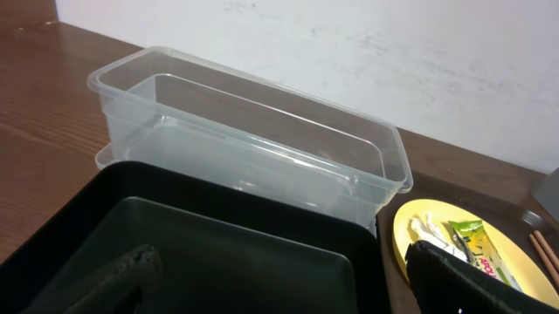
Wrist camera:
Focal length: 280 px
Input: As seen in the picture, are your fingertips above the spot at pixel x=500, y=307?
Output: Yes.
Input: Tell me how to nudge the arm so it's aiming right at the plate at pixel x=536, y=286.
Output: For a straight-on approach to the plate at pixel x=536, y=286, shift the end effector 0.288 meters right and 0.198 meters down.
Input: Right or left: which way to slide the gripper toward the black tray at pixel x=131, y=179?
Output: To reach the black tray at pixel x=131, y=179, the hand has to go left.
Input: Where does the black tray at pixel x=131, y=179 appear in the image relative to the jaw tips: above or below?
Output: The black tray at pixel x=131, y=179 appears above the jaw tips in the image.
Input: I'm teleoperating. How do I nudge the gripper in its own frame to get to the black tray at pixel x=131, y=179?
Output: The TCP reaches the black tray at pixel x=131, y=179 after a tool-frame translation of 0.146 meters left, 0.067 meters down and 0.166 meters forward.
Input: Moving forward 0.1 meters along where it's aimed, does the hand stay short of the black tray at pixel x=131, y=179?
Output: yes
